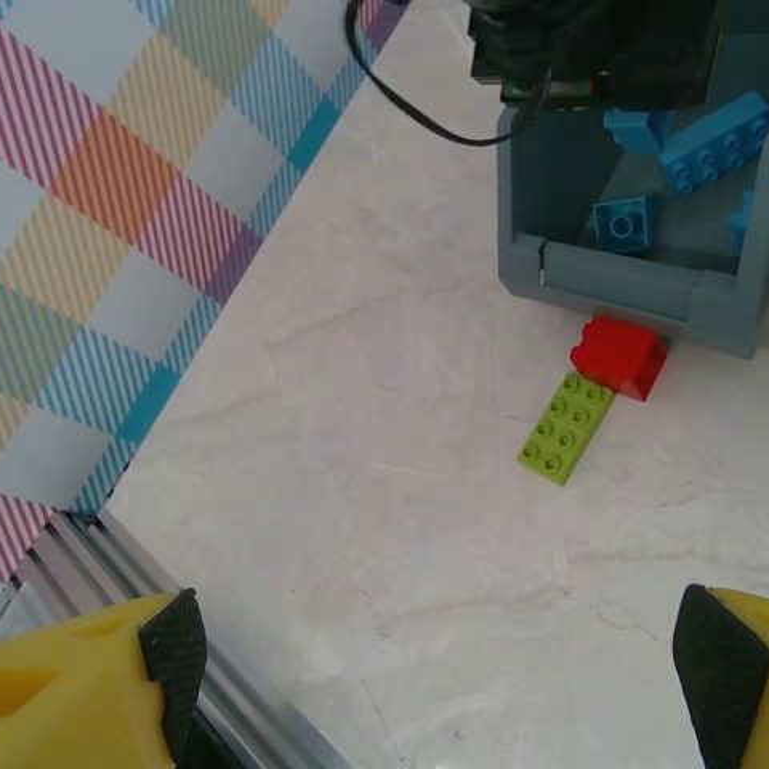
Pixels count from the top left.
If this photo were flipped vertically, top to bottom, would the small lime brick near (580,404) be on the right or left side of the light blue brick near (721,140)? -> Left
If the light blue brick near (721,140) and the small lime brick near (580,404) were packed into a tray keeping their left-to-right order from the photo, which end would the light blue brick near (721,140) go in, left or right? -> Right
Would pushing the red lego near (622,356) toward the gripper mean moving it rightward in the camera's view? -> No
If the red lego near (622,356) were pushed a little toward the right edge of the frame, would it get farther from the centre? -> Yes
